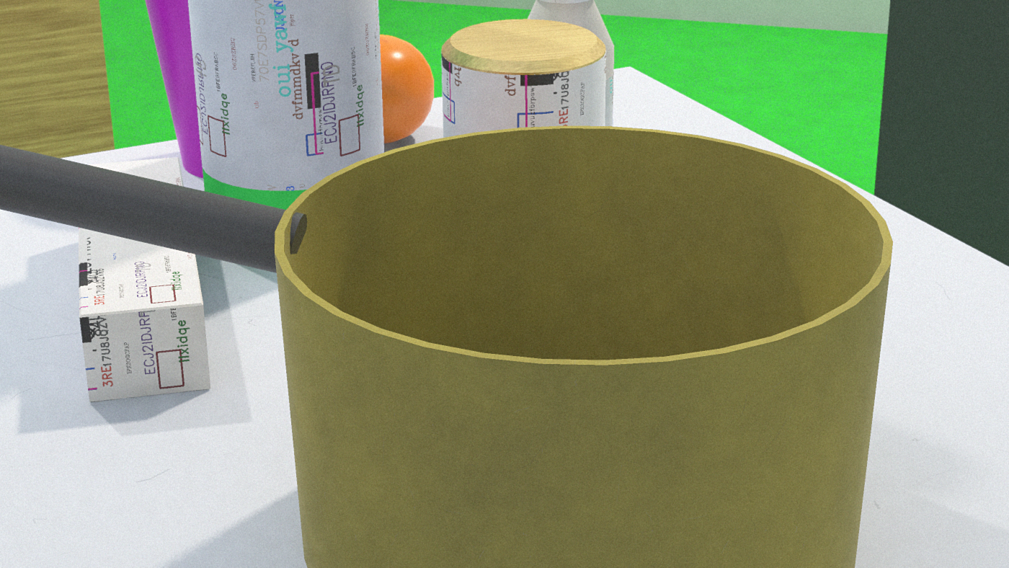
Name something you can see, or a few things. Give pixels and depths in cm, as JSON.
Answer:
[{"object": "pot", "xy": [551, 287], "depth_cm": 68.7}]

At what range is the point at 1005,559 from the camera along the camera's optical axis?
0.600 metres

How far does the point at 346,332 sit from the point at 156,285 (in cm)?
22.8

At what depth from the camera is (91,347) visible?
2.293ft

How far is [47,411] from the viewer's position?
2.304 ft

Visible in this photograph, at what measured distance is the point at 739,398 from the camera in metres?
0.498

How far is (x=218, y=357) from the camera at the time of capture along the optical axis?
29.36 inches

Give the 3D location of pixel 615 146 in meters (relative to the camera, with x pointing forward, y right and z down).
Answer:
(0.663, 0.042, -0.052)

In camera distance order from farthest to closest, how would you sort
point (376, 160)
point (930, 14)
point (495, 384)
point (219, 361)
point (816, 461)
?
point (930, 14), point (219, 361), point (376, 160), point (816, 461), point (495, 384)

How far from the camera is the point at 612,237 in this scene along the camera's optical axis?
0.678m

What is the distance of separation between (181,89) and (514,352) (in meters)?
0.309

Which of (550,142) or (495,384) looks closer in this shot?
(495,384)

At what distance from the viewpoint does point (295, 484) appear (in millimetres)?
650

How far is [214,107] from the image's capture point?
80.9 cm

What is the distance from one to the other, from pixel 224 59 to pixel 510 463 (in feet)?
1.164

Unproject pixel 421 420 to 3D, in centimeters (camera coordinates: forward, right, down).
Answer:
(50.6, -2.4, 3.9)

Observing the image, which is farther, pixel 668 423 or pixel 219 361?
pixel 219 361

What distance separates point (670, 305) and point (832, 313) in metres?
0.172
